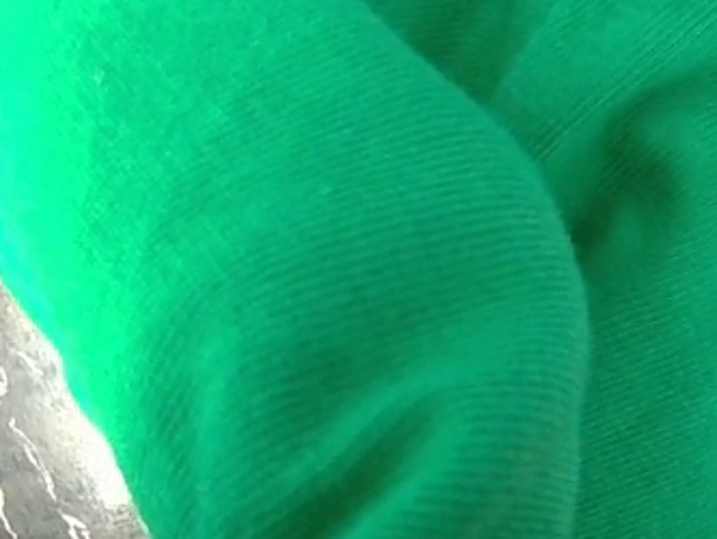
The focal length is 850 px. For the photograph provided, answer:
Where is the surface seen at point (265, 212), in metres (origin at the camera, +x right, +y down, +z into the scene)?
(-0.010, -0.006, 0.093)

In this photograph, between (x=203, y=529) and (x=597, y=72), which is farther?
(x=597, y=72)

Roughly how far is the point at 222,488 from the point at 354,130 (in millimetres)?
42

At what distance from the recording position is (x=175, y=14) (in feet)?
0.351

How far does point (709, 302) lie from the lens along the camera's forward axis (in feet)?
0.383

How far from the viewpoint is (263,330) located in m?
0.087

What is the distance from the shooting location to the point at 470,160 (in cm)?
9.7

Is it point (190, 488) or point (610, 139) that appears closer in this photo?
point (190, 488)

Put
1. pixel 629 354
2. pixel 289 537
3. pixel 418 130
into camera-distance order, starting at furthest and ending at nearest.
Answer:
pixel 629 354
pixel 418 130
pixel 289 537

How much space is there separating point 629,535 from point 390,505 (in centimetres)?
5.8

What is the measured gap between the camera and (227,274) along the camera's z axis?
0.091 m

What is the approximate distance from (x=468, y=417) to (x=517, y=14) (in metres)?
0.080

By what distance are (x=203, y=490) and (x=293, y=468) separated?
0.033 ft

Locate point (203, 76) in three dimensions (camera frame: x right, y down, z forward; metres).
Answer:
(-0.018, -0.023, 0.103)

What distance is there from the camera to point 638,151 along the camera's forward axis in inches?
4.91

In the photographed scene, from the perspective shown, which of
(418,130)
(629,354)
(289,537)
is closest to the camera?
(289,537)

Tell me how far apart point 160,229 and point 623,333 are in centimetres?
6.5

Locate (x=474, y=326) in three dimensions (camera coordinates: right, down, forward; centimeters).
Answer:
(1.2, 0.6, 8.9)

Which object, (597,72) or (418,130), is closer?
(418,130)

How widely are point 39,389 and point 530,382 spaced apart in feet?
0.794

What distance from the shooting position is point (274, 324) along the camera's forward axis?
87 millimetres

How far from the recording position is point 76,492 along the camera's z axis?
30.3cm

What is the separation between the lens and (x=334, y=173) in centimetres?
9.5
